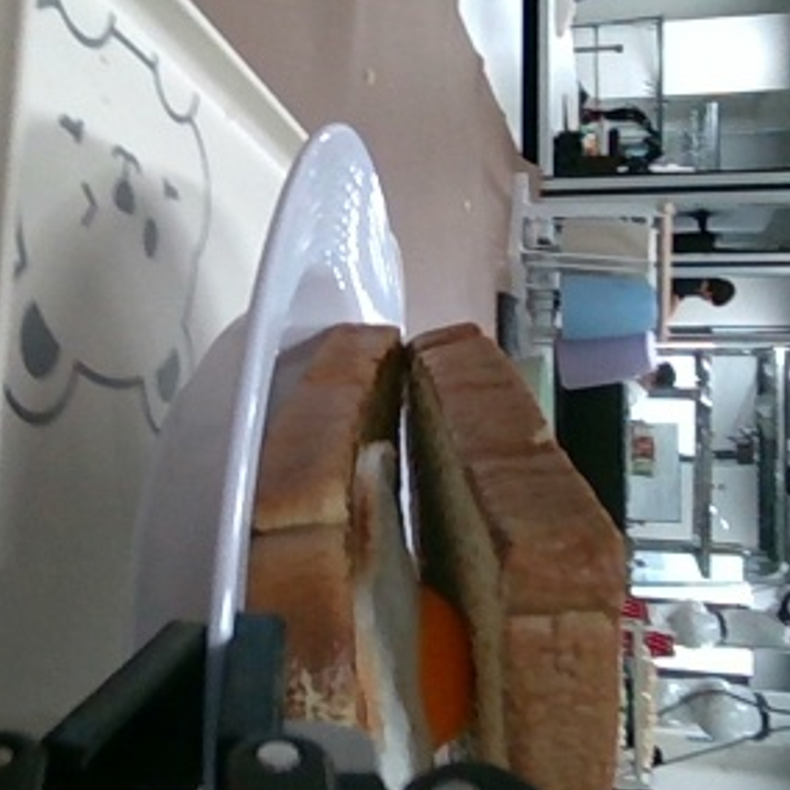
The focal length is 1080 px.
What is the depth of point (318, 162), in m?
0.22
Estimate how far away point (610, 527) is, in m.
0.18
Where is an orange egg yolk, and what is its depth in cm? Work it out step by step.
Pixel: (440, 666)
Edges: (446, 599), (446, 744)
Size in the image = 744 - 599 = 145 px
True size ≈ 2.6 cm
Distance from the camera = focal length * true size / size in the image = 1080 * 2.6 / 145 = 19.4 cm
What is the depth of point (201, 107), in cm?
32.2
